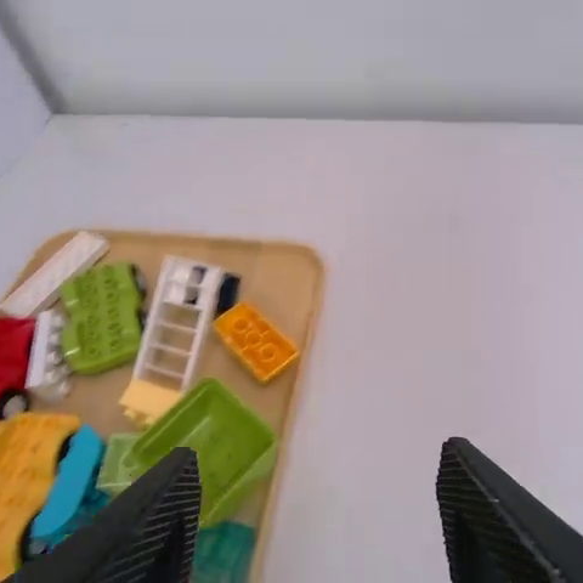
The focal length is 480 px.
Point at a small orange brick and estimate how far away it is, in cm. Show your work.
Position in the image: (255, 341)
Opposite edges: (236, 358), (272, 324)
Size in the image = sqrt((272 - 236)^2 + (358 - 324)^2) = 50 px
True size: about 3.4 cm
Distance = focal length * true size / size in the image = 480 * 3.4 / 50 = 32.6 cm
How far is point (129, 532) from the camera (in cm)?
6.2
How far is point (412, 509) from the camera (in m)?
0.275
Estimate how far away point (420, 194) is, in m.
0.437
